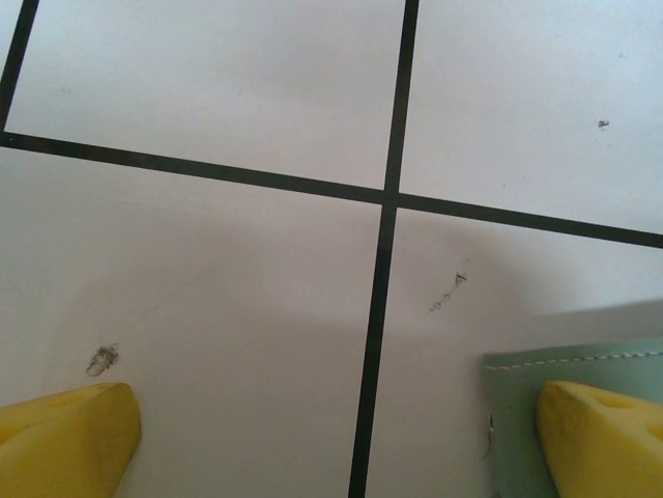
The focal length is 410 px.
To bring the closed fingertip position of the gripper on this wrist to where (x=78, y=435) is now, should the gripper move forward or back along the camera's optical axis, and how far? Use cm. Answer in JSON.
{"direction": "back", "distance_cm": 1.8}

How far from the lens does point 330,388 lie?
0.320 ft

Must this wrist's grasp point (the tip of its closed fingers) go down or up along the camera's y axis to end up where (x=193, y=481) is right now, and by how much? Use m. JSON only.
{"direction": "down", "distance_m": 0.018}

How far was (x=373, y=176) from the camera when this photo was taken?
10.6cm

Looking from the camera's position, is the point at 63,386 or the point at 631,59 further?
the point at 631,59

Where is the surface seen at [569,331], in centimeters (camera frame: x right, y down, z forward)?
(6.2, 2.1, 10.4)

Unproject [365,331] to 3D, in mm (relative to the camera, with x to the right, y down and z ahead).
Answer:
(9, 20, 100)

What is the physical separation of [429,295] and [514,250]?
2.6 centimetres

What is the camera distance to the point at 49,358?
0.093 meters

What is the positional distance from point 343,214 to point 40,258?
0.073m

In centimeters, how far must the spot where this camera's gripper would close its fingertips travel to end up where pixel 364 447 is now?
1.4

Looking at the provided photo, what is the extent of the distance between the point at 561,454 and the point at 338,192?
7.6 cm

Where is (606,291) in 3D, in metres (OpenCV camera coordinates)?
(0.073, 0.010, 0.107)

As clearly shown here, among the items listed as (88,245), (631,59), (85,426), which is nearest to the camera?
(85,426)

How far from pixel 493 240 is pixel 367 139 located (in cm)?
4.2

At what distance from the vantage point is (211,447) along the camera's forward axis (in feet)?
0.306

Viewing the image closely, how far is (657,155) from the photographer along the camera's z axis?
114 mm

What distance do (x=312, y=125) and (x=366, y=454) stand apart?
8.3 cm

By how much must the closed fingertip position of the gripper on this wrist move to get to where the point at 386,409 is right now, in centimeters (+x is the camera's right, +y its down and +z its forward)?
(1.2, 0.4, 0.4)

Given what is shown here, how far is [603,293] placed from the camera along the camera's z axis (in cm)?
10.7

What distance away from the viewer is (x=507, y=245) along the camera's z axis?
10.7cm

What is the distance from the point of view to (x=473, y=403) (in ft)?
0.327

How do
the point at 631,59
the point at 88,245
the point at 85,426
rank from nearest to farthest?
the point at 85,426 → the point at 88,245 → the point at 631,59

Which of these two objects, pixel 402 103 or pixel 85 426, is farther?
pixel 402 103

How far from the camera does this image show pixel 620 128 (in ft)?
0.376

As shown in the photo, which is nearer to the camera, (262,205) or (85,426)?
(85,426)
